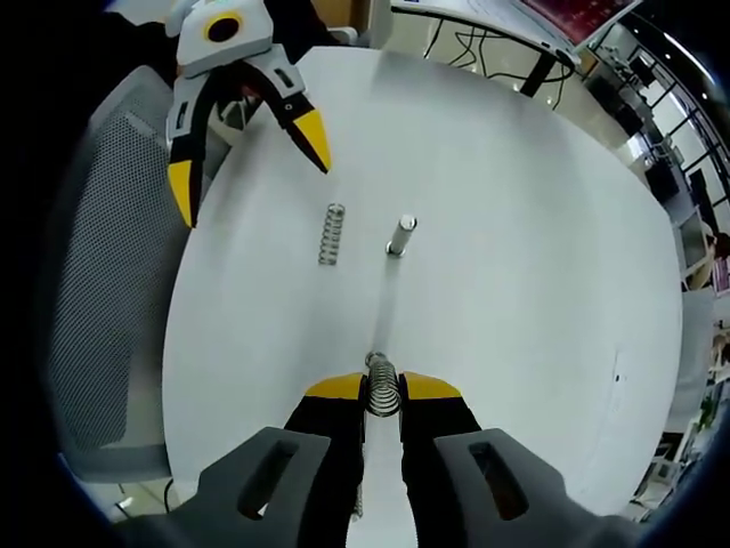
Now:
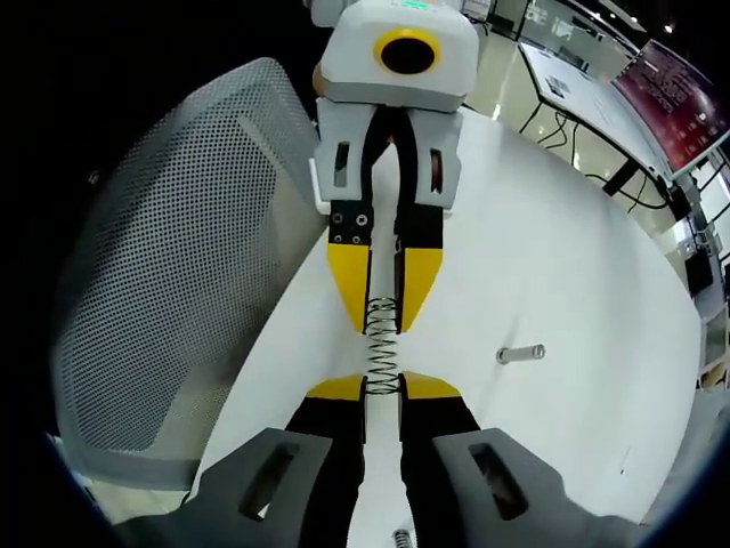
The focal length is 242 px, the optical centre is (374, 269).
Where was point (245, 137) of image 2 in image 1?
[135, 129]
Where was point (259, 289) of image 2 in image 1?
[172, 252]
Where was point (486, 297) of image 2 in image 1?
[364, 196]
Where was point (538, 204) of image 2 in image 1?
[424, 107]
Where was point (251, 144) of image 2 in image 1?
[140, 133]
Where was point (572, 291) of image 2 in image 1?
[477, 177]
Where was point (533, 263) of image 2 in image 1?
[419, 156]
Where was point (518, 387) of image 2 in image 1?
[426, 283]
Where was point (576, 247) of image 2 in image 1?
[478, 137]
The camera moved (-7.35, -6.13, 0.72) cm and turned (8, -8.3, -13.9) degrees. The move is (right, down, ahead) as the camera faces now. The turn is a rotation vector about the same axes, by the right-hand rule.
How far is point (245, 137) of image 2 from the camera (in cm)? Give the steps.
In image 1: (135, 129)
Lens distortion: too large to triangulate
Estimated depth ≈ 15.8 cm
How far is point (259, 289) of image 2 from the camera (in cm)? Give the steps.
In image 1: (172, 252)
Lens distortion: too large to triangulate
Estimated depth ≈ 23.6 cm
